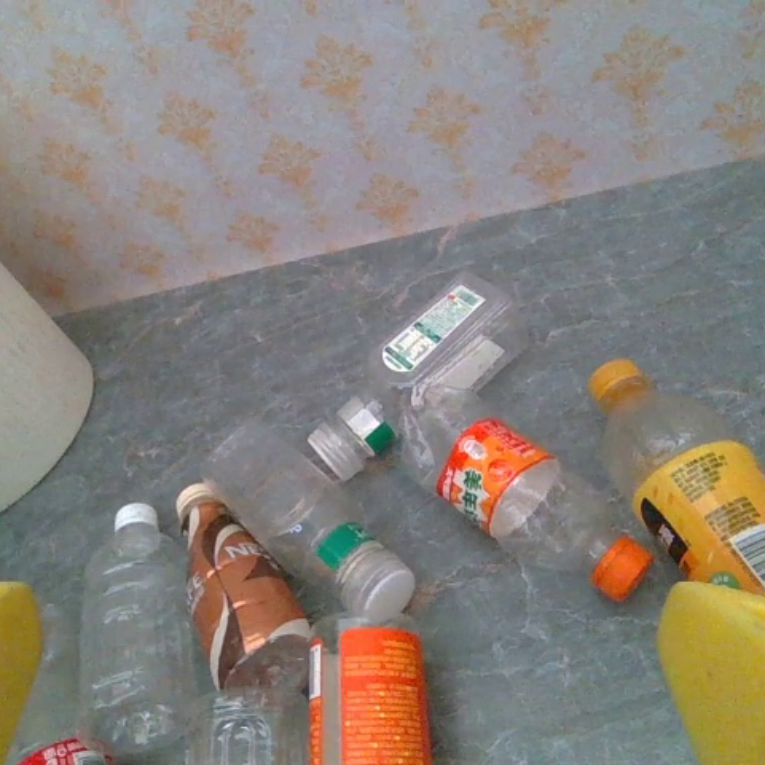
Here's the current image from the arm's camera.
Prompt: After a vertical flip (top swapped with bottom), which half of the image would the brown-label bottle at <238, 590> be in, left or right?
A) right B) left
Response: B

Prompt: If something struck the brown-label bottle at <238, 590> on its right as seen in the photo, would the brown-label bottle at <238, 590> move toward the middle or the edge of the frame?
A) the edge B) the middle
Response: A

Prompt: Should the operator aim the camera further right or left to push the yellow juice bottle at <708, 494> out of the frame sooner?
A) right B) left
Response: B

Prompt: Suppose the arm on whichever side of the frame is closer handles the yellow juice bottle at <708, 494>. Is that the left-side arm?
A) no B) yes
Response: A

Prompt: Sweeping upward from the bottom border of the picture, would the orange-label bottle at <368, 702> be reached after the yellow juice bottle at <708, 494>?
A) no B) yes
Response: A

